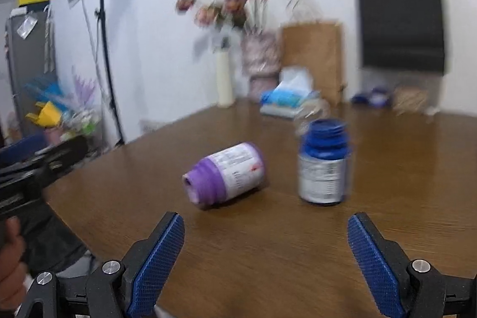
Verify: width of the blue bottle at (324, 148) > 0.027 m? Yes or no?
Yes
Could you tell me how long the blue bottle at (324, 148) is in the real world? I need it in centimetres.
10.4 cm
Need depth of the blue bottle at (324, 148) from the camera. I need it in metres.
0.289 m
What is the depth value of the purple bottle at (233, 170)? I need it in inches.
12.4 in
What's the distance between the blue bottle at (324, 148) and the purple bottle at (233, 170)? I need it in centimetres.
11.4 cm
